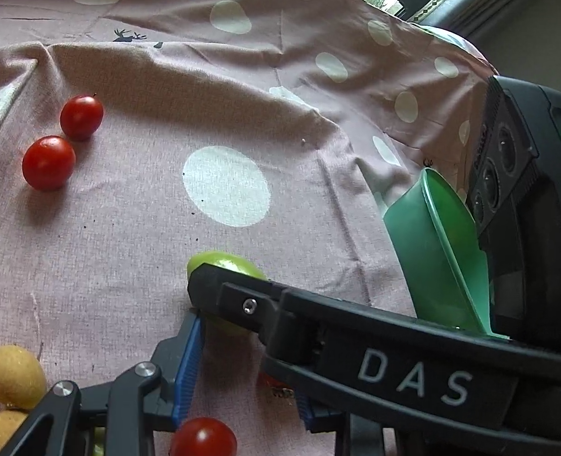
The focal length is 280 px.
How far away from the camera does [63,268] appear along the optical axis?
99mm

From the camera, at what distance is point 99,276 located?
109mm

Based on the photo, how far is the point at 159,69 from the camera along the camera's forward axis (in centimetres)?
16.6

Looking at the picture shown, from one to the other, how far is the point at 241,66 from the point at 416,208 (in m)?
0.237

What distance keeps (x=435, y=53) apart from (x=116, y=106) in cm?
69.7

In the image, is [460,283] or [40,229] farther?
[460,283]

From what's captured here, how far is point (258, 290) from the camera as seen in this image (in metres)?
0.092

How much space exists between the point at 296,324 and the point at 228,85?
0.201m

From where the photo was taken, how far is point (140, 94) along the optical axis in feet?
0.543

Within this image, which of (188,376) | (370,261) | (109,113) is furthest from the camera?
(370,261)

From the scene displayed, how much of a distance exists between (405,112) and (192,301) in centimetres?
57.1

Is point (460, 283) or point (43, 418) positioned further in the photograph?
point (460, 283)

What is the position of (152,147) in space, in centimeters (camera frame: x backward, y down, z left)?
(-16.4, -5.3, 8.2)

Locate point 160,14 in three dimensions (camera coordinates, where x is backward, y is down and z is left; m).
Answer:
(-0.245, -0.263, 0.134)

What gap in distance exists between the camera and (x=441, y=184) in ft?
0.938

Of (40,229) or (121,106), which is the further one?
(121,106)

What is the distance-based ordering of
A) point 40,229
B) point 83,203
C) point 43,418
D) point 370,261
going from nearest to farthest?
point 43,418
point 40,229
point 83,203
point 370,261

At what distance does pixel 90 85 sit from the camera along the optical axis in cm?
14.3

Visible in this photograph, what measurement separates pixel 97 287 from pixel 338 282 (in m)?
0.149

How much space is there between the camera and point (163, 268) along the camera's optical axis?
131 millimetres

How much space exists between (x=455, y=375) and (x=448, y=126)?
2.165 ft

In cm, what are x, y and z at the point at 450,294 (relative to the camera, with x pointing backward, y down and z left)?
(-17.0, 4.4, -12.2)

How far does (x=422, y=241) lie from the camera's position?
19.5cm
